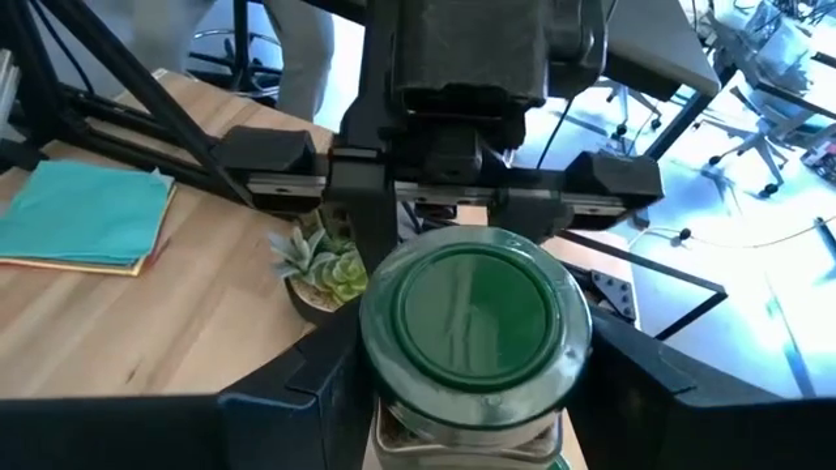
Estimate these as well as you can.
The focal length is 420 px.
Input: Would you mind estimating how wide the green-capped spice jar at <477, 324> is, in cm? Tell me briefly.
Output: Measured across, the green-capped spice jar at <477, 324> comes to 4.1 cm.
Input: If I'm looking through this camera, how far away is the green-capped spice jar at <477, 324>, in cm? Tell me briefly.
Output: The distance between the lens and the green-capped spice jar at <477, 324> is 7.8 cm.
